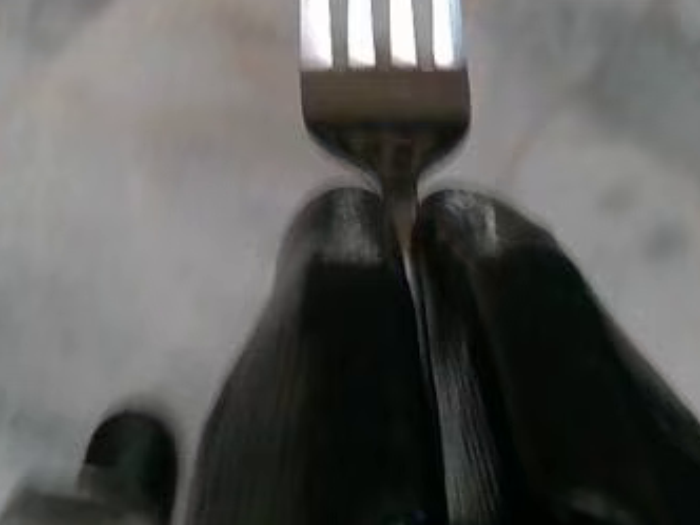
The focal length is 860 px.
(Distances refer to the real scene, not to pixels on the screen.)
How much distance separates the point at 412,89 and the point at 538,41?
64.8 cm

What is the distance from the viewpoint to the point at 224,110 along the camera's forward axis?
671mm

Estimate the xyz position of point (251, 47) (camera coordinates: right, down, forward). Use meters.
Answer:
(-0.081, -0.176, 0.677)

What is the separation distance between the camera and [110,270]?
0.65 meters

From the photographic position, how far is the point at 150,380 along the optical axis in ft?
2.14

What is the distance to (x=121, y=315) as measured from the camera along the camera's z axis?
25.65 inches

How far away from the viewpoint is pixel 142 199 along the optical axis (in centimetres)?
65.9

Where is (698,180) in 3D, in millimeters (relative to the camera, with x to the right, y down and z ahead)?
(288, -70, 726)

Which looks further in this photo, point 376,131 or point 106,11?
point 106,11

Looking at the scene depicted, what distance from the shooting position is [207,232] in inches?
26.12

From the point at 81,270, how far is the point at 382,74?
0.58 meters

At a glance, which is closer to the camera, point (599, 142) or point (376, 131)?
point (376, 131)

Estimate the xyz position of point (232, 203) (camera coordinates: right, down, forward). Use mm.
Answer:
(-93, -47, 667)

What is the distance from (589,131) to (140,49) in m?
0.38

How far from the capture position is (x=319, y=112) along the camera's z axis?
0.366ft

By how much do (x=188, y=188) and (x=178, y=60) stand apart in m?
0.11

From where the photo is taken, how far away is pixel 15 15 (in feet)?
2.15

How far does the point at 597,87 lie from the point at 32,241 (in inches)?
18.91

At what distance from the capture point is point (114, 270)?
2.141ft

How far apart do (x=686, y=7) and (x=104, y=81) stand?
0.51 meters
